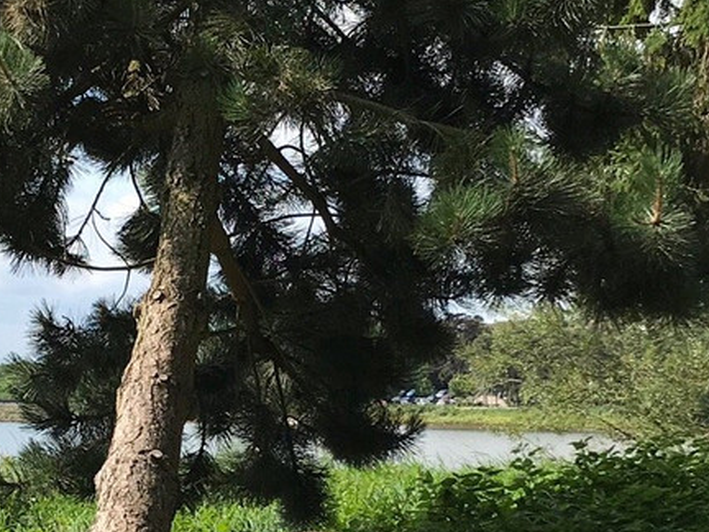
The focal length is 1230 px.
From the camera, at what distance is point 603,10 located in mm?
5538

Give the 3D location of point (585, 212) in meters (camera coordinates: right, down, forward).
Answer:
(0.96, -0.21, 5.29)

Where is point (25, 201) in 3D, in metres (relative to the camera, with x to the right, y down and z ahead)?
(-1.62, -0.32, 6.02)

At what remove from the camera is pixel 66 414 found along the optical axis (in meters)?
6.68

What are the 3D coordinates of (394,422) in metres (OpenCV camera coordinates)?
(0.23, 0.90, 7.01)

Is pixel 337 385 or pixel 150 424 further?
pixel 337 385

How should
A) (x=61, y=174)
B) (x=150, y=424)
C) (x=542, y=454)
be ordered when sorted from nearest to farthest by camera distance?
(x=150, y=424)
(x=61, y=174)
(x=542, y=454)

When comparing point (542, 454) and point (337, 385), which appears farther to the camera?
point (542, 454)

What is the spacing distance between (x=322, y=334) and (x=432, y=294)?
24.8 inches

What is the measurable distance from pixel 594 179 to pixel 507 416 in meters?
14.1

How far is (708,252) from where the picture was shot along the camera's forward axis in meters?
5.76

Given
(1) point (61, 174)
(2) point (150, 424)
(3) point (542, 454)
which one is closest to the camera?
(2) point (150, 424)

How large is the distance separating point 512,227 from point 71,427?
113 inches

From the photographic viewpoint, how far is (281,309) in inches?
261

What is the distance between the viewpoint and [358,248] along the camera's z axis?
6.54m

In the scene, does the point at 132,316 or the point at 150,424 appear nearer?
the point at 150,424

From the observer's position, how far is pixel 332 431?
22.2 feet

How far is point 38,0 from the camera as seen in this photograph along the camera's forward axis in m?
5.30

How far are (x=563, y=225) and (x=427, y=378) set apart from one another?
6.29 feet

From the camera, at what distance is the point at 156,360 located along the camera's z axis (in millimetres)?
5278

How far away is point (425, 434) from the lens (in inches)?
288

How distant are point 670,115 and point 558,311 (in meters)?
1.06

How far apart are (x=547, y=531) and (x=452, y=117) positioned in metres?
2.13
